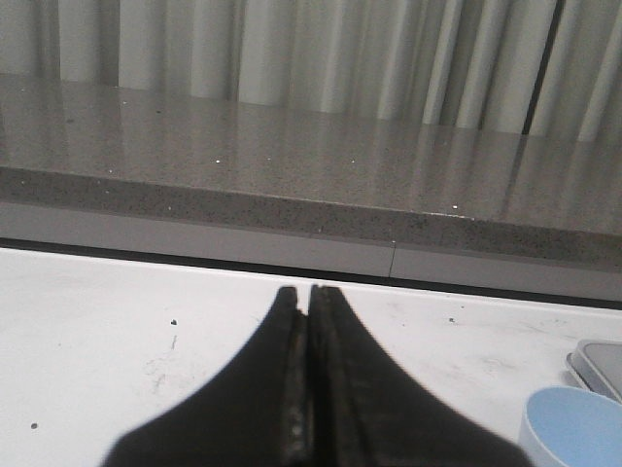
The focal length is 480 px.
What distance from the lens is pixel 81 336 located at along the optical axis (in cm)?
41.1

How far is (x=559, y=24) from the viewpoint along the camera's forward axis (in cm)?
104.2

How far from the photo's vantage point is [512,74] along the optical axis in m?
1.078

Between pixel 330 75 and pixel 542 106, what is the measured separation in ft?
1.608

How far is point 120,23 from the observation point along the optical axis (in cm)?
105.8

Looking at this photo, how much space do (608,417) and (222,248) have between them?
394 mm

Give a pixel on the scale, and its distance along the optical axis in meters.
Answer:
(599, 362), 0.394 meters

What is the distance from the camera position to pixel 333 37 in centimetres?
104.6

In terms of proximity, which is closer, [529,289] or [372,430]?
[372,430]

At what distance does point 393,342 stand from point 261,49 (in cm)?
81.6

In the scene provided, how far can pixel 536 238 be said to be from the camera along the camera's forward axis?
52.9 centimetres

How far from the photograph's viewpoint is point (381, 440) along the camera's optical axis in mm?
60

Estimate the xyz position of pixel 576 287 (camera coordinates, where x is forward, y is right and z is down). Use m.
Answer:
(0.550, 0.303, 0.086)

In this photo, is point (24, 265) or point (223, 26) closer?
point (24, 265)

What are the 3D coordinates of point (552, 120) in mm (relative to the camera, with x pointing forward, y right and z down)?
(1121, 562, -214)

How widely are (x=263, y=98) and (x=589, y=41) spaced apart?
0.737 m

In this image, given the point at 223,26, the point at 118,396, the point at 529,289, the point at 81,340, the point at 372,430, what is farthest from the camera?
the point at 223,26

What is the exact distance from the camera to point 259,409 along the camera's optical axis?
2.64 inches
